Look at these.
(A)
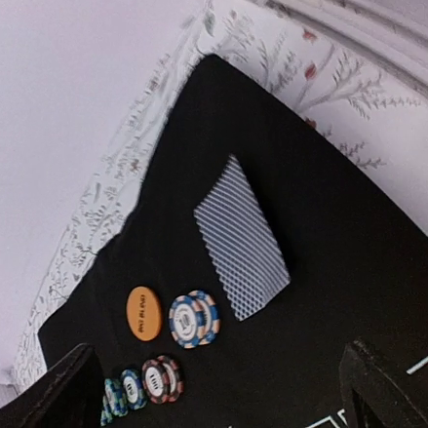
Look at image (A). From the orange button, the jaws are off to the right as seen in the photo.
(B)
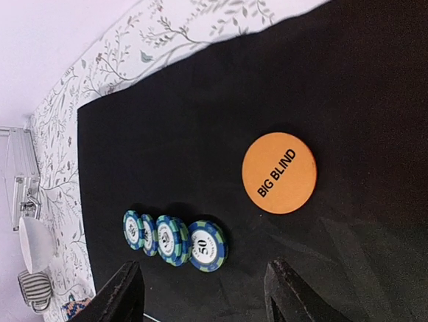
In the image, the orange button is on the right.
